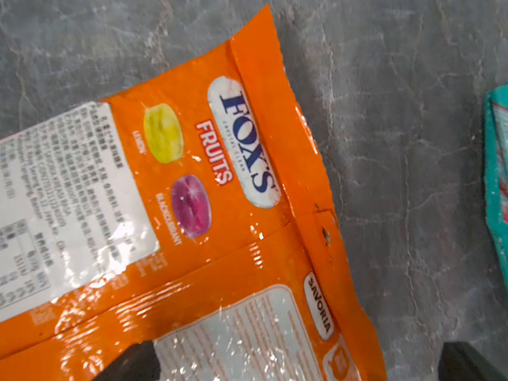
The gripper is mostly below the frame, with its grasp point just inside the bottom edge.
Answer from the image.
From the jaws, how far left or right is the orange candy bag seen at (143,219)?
45 mm to the left
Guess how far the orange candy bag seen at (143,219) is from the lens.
99 mm
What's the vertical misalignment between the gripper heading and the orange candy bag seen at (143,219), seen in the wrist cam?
33 mm up
